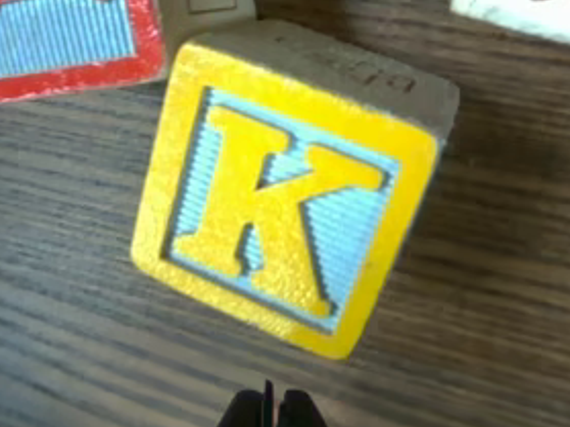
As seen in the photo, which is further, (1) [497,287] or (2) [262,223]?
(1) [497,287]

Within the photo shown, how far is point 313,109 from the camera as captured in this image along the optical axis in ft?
0.221

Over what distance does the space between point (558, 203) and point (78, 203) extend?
0.260 ft

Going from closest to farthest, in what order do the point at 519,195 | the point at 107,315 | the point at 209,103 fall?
the point at 209,103, the point at 519,195, the point at 107,315

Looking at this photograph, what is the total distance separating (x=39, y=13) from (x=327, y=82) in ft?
0.111

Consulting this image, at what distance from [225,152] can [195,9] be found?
1.8 cm

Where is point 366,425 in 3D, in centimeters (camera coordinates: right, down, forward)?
(1.4, 3.6, 11.5)

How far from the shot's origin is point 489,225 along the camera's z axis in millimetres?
96

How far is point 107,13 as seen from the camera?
7.1cm

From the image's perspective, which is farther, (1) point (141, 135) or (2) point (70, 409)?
(2) point (70, 409)

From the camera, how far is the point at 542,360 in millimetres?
101

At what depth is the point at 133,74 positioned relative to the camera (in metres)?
0.072

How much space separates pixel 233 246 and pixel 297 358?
45 millimetres

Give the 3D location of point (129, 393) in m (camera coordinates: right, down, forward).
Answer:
(-0.030, 0.035, 0.130)

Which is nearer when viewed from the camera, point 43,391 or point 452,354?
point 452,354

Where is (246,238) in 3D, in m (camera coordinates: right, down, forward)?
(-0.004, 0.003, 0.075)

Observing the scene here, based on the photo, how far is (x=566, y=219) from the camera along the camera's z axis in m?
0.093

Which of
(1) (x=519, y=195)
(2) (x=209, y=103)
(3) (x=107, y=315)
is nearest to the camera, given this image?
(2) (x=209, y=103)

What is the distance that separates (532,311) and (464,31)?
4.2 centimetres

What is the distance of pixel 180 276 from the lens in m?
0.080

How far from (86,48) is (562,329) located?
0.251ft

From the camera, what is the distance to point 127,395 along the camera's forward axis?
130 mm

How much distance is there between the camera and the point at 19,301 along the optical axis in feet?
0.429
